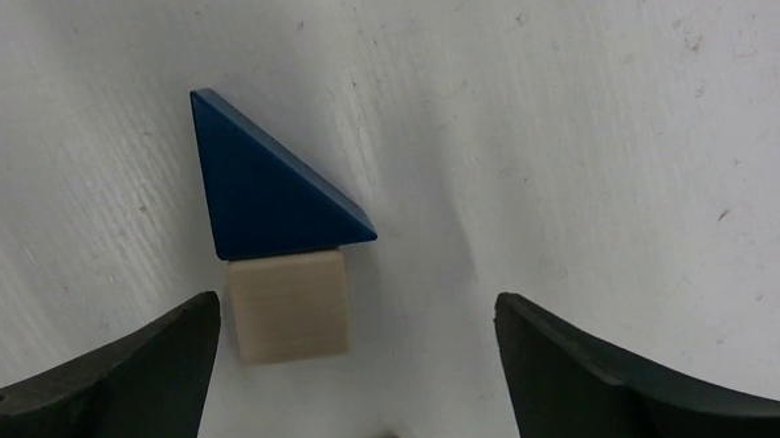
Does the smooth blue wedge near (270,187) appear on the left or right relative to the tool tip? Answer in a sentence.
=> The lateral correction needed for the smooth blue wedge near (270,187) is to the left.
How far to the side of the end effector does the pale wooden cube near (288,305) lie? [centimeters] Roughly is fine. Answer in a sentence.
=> I need to move sideways to line up with the pale wooden cube near (288,305), and the move is 2 cm to the left.
